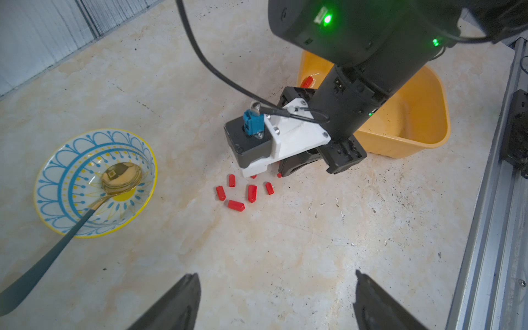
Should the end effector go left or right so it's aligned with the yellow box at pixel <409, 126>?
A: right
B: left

A

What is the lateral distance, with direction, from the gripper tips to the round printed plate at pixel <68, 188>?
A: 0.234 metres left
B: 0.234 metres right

A

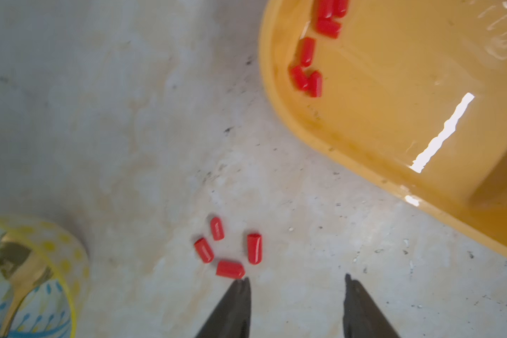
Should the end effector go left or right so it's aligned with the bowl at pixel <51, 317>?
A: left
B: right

A

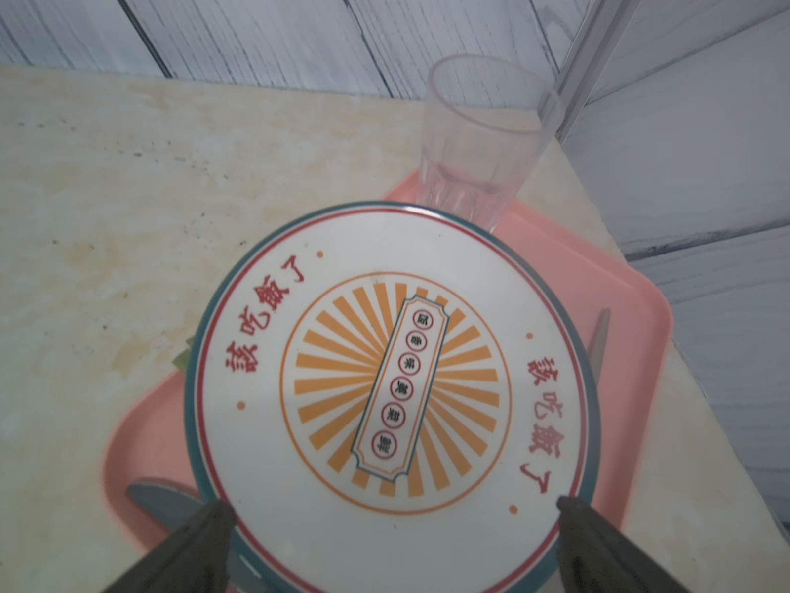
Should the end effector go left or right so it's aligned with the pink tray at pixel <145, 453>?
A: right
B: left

B

